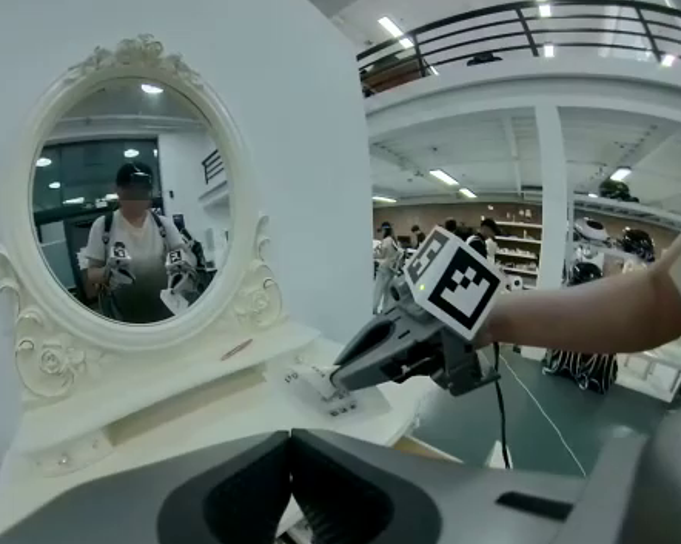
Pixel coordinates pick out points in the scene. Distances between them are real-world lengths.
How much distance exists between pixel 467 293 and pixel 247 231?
518mm

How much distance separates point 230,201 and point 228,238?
0.10 m

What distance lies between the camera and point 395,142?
3.62m

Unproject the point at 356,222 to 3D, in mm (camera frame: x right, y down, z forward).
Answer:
(68, -203, 980)

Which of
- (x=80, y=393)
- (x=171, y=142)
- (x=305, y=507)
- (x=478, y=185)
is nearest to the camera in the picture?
(x=305, y=507)

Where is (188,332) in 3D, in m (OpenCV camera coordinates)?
(-0.341, 0.129, 0.441)

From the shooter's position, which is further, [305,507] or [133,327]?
[133,327]

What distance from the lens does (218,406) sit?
0.41 m

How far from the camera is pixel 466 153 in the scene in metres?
3.82

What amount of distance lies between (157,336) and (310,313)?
0.48 meters

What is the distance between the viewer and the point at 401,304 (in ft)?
0.83

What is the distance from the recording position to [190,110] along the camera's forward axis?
451 millimetres

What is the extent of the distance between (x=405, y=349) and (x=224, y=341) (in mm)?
476

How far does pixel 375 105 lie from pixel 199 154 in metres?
3.00

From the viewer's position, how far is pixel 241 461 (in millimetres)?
59

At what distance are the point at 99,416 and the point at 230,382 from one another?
316 millimetres

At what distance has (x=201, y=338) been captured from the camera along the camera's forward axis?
1.542 feet

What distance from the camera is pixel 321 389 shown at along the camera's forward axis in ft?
0.78

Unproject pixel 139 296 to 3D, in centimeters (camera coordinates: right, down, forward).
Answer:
(-43.0, 3.8, 38.5)

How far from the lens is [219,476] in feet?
0.16

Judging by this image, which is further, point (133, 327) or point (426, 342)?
point (133, 327)

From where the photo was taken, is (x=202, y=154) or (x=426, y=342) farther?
(x=202, y=154)

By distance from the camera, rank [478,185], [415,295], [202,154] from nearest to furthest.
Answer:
[415,295], [202,154], [478,185]
